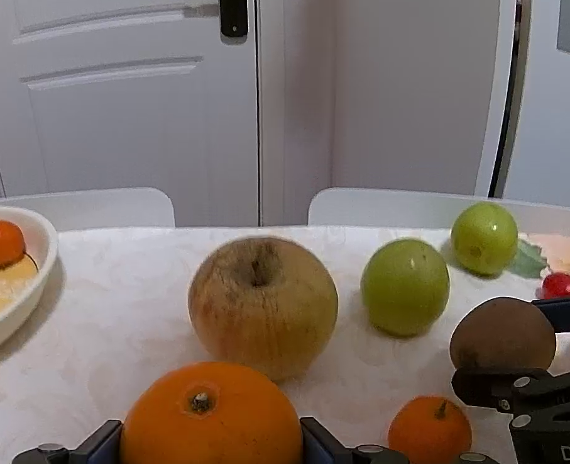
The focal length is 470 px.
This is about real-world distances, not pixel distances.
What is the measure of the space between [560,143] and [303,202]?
0.914 m

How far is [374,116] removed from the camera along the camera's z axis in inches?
31.74

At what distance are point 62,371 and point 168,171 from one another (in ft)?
3.515

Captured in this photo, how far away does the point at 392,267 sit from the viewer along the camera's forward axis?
0.258 metres

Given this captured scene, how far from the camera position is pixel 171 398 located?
116 millimetres

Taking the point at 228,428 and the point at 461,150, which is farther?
the point at 461,150

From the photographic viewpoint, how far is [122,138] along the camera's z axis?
1198 mm

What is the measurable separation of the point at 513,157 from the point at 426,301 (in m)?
0.259

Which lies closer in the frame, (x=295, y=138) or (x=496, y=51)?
(x=496, y=51)

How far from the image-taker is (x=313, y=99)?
117.0 cm

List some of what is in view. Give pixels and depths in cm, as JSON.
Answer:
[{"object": "counter", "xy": [105, 327], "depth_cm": 25.9}]

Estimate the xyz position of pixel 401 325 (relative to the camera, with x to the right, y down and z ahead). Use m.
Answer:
(0.068, 0.051, 0.259)

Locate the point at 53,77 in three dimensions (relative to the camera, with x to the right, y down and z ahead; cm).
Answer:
(-58.8, -43.9, 110.3)

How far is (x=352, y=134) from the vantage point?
987 mm

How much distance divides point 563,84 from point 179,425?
461 mm

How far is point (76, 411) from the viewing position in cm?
20.2

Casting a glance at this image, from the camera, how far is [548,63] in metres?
0.380

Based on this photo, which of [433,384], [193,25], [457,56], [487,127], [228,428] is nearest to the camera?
[228,428]
